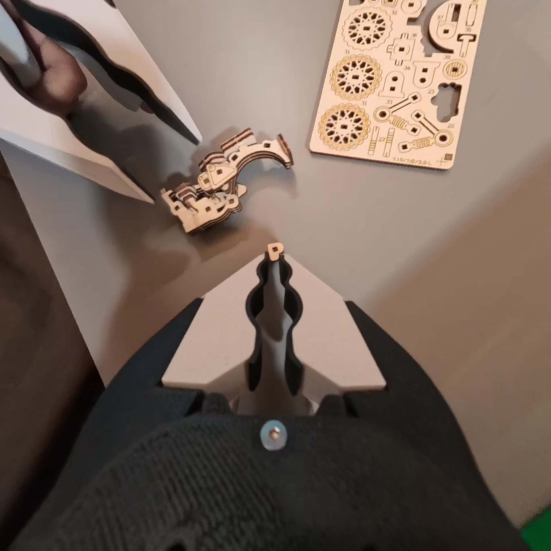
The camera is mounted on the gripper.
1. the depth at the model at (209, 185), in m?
0.143 m
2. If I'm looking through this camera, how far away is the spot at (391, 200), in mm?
150 mm
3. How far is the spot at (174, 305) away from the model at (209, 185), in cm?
8.7 cm
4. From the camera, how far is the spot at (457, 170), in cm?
14.6 cm
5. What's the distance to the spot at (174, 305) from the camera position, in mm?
166 mm
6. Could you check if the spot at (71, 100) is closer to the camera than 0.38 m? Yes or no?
yes
